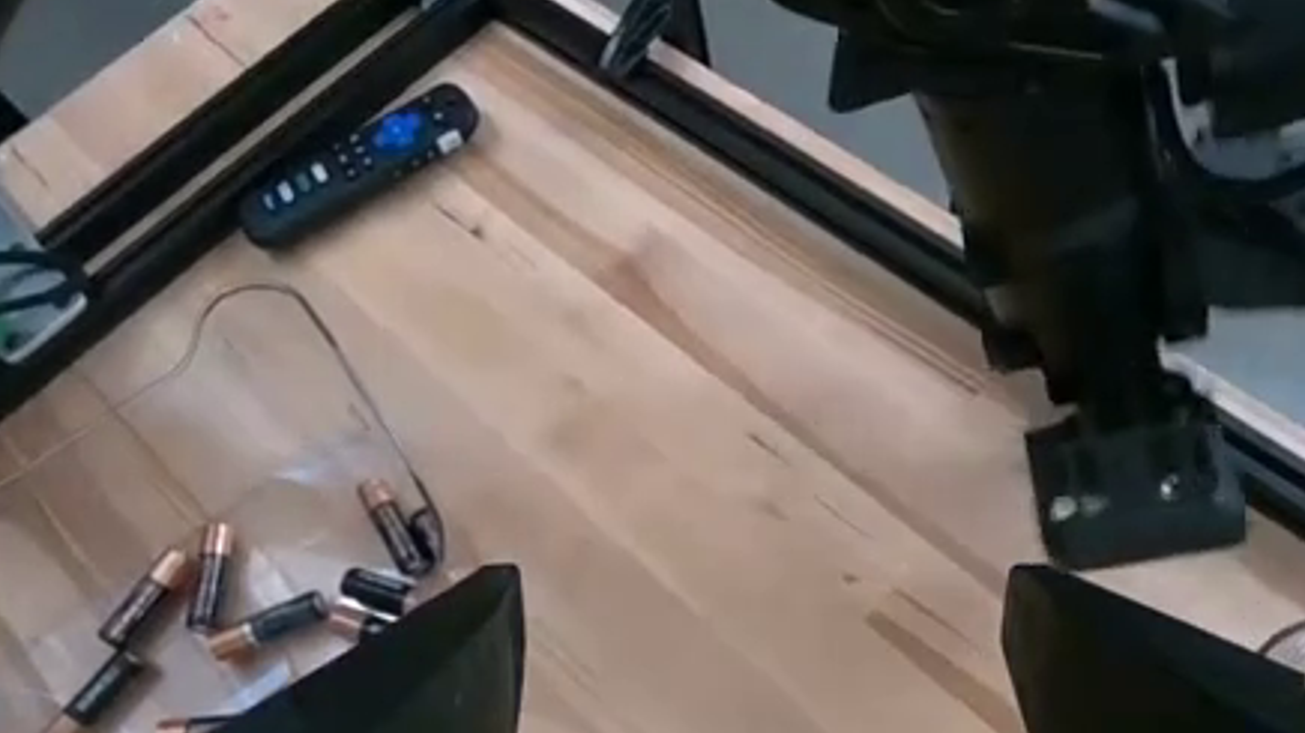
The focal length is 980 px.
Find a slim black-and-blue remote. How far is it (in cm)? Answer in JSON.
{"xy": [360, 166], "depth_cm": 52.4}
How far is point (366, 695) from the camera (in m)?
0.074
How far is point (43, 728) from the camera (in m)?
0.430
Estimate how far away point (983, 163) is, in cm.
25.2
